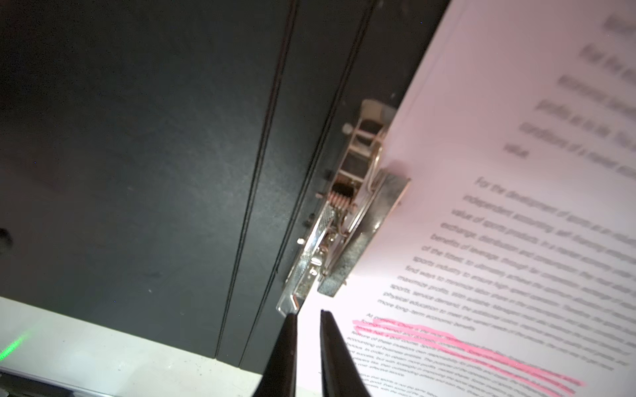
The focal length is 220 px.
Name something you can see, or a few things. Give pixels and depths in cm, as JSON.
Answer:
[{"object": "metal clip", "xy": [348, 223], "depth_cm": 9.4}]

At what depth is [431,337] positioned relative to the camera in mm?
132

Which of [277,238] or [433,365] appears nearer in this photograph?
[277,238]

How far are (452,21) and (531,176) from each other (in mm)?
56

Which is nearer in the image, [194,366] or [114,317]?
[114,317]

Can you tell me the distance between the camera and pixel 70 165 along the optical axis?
0.315ft

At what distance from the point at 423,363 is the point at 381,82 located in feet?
0.55

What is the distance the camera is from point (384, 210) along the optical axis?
9.0cm

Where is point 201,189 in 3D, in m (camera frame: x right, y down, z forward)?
(-0.045, -0.003, 0.095)

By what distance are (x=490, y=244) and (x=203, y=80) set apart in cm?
12.5

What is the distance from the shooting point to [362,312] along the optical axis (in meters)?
0.13

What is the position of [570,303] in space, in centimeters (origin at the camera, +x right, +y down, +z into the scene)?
(12.4, 4.7, 10.5)

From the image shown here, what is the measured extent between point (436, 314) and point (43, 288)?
0.25 metres

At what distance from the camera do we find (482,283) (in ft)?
0.34

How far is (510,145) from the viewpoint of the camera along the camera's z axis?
0.07 metres

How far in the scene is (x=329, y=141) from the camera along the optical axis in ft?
0.26

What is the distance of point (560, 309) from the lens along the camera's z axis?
108mm

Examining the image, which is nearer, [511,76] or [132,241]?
[511,76]
